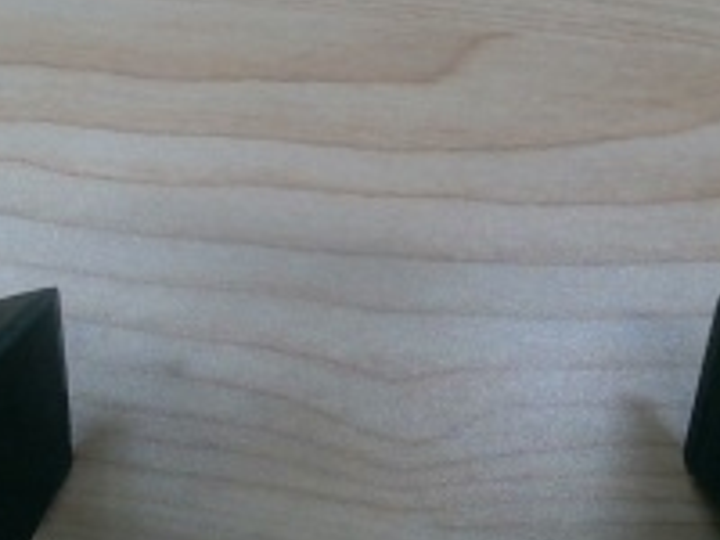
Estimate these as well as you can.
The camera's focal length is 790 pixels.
Question: please estimate depth for pixel column 19, row 27
I need it in cm. Round it. Number only.
Answer: 13

Question: Compute the depth of pixel column 34, row 268 in camera coordinates. I need it in cm. Round it. Number only.
Answer: 11

Question: Pixel column 495, row 347 is how far from the camera, in cm? Round it. Number only.
Answer: 11

Question: Is the separation between pixel column 210, row 325 and the camera under 20 centimetres?
Answer: Yes.

Question: I'd like the distance from the camera to pixel column 693, row 358. I need it in cm. Round it. Number only.
Answer: 11

Question: how about pixel column 149, row 462, is it farther than 6 centimetres from the camera
Answer: Yes.

Question: What is the depth value of pixel column 631, row 318, in cm? Round it. Number only.
Answer: 11

Question: Now find how far pixel column 210, row 325 is from pixel column 495, row 347. I need it in cm. Round it. Number only.
Answer: 4

